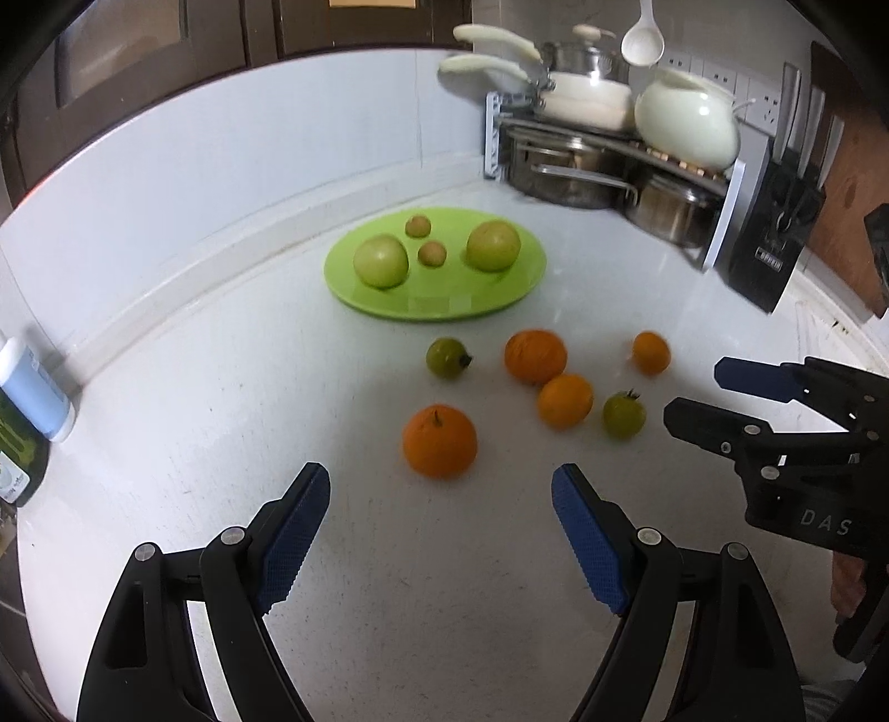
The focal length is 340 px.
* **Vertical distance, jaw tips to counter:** 6.3 cm
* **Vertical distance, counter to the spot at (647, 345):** 2.4 cm
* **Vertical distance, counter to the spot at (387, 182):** 4.2 cm
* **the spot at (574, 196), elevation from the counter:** 2.4 cm
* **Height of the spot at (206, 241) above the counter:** 5.8 cm
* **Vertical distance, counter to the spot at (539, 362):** 2.8 cm
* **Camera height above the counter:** 18.4 cm
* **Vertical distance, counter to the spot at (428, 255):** 2.1 cm
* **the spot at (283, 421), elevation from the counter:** 0.0 cm
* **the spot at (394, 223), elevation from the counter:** 1.7 cm
